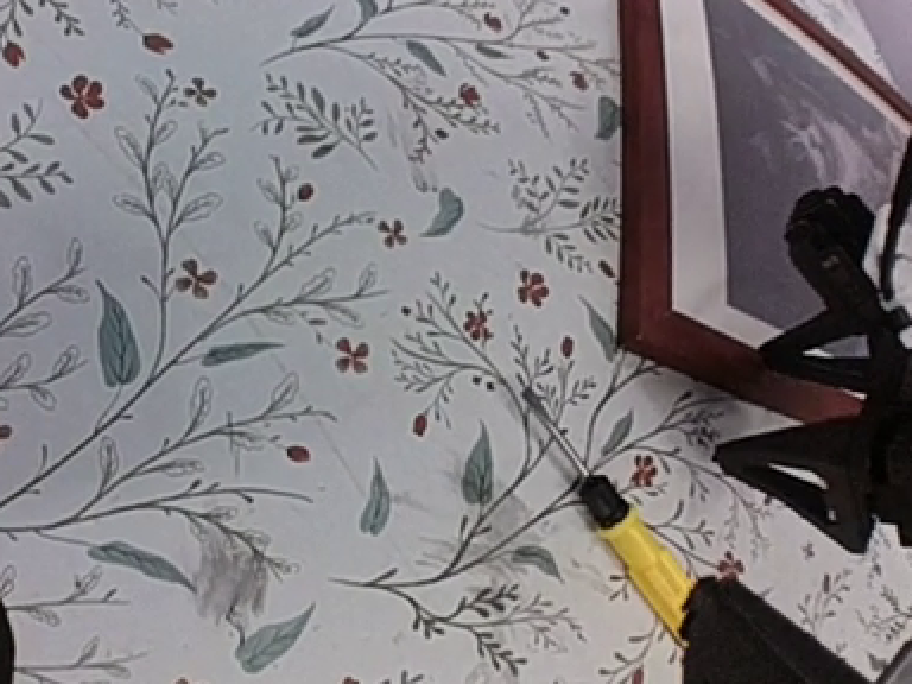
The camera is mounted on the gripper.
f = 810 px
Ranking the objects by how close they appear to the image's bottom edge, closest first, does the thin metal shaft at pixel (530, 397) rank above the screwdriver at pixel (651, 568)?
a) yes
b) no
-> b
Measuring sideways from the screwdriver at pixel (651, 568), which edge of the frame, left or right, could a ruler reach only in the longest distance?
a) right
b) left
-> b
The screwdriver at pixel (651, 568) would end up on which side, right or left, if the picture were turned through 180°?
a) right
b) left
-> b
